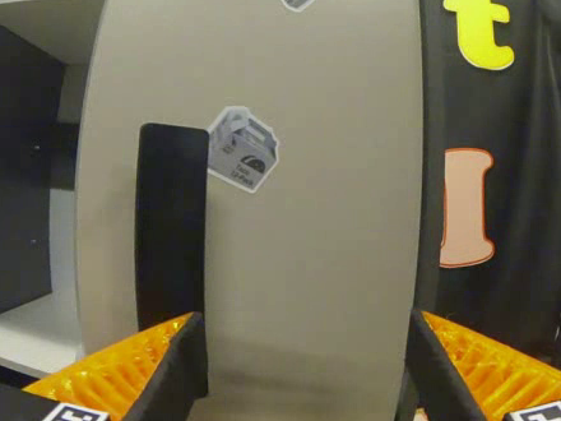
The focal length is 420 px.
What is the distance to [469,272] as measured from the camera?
2.991ft

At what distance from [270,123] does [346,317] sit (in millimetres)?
178

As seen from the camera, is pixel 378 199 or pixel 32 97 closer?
pixel 378 199

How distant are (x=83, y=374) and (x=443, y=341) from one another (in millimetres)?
112

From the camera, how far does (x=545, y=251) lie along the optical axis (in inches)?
34.70

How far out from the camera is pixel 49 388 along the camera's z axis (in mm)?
91

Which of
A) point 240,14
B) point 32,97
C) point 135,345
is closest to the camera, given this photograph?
point 135,345

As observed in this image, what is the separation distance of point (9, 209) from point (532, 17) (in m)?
1.326

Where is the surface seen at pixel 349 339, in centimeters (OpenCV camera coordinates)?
(5.4, 12.1, 31.6)

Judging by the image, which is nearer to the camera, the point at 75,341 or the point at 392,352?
the point at 392,352

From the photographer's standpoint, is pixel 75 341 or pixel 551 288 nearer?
pixel 75 341

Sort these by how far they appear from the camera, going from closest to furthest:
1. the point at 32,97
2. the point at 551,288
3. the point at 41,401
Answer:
the point at 41,401 → the point at 32,97 → the point at 551,288

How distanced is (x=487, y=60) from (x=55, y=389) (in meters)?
1.104

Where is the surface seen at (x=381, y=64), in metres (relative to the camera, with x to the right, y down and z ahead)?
(0.081, -0.130, 0.299)

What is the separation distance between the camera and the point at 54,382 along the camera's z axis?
0.094 m

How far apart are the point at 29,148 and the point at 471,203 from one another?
35.76 inches

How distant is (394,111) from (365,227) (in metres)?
0.106

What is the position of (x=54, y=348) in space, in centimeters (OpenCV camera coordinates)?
(-27.1, 20.0, 41.5)

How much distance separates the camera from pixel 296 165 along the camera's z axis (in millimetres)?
287

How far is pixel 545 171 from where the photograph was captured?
34.89 inches

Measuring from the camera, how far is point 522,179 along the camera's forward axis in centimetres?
90.3

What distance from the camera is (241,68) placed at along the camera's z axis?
26.6 centimetres

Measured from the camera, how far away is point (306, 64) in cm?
28.0
